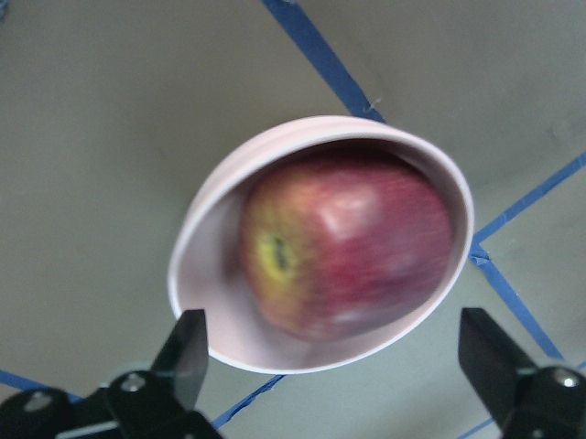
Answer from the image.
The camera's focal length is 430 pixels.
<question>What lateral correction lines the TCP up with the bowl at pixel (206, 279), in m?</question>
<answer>left by 0.056 m</answer>
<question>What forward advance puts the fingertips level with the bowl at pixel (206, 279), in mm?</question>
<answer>approx. 39 mm</answer>
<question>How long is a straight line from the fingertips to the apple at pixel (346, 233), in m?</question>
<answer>approx. 0.035 m</answer>
